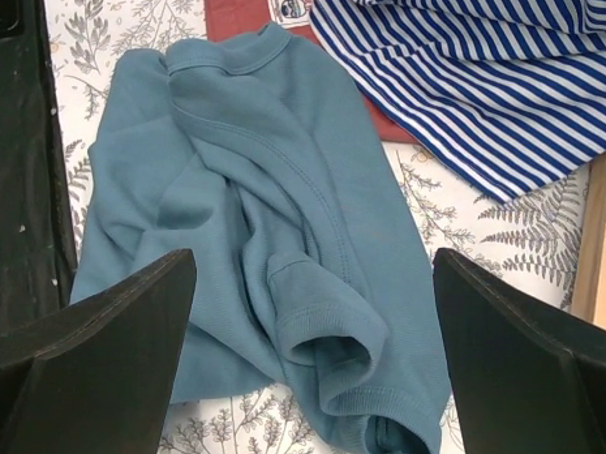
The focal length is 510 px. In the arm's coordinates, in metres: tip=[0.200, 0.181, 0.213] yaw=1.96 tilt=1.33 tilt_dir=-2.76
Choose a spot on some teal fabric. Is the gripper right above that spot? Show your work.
Teal fabric: pixel (236, 151)
Going straight down, the gripper lands at: (315, 355)
Error right in the image ≈ -0.053 m
Error up in the image ≈ 0.134 m
Image right, in the arm's axes = (cos(yaw), sin(yaw)) = (cos(1.96), sin(1.96)) = (-0.379, 0.925)
Image up, in the arm's axes = (-sin(yaw), cos(yaw)) = (-0.925, -0.379)
Move = error right · image right + error up · image up = -0.053 · (-0.379, 0.925) + 0.134 · (-0.925, -0.379) = (-0.104, -0.100) m
Goal = tip + move = (0.200, 0.181) + (-0.104, -0.100) = (0.096, 0.081) m
Distance to move = √((-0.104)² + (-0.100)²) = 0.144 m
Lined up (within 0.02 m)? 0.144 ≥ 0.02, so no
